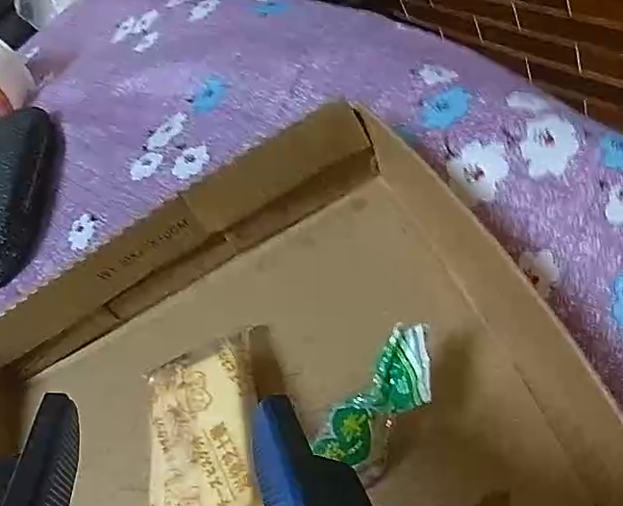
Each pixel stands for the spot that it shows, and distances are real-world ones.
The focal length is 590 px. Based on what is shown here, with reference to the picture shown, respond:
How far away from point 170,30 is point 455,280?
0.943 ft

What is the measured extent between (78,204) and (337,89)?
15.6cm

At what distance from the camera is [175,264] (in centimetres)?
23.6

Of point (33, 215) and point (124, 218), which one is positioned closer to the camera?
point (124, 218)

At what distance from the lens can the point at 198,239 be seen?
23.0 cm

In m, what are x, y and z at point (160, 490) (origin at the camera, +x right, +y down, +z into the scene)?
(-0.043, 0.071, 0.163)

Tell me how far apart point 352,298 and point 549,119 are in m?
0.098

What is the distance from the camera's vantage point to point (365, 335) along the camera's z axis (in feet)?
0.652

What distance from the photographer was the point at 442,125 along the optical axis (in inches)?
8.83

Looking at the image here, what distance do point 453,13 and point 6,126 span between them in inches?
33.35

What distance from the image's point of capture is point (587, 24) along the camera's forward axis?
75.0cm

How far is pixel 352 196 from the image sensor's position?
23.8cm

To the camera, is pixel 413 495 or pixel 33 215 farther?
pixel 33 215

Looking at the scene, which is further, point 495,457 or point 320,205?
point 320,205

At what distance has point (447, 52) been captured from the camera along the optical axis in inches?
10.39

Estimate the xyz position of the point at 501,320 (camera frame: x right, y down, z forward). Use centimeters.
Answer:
(5.8, 2.0, 17.1)

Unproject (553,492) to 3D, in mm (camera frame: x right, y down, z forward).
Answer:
(70, 63, 145)

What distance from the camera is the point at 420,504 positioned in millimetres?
156

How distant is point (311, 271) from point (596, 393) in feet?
0.404

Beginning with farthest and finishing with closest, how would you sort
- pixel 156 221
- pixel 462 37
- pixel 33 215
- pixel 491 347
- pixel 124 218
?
pixel 462 37 > pixel 33 215 > pixel 124 218 > pixel 156 221 > pixel 491 347

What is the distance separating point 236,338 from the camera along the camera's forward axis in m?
0.201

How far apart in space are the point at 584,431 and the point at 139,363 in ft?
0.551

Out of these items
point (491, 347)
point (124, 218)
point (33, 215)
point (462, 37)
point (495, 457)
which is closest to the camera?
point (495, 457)
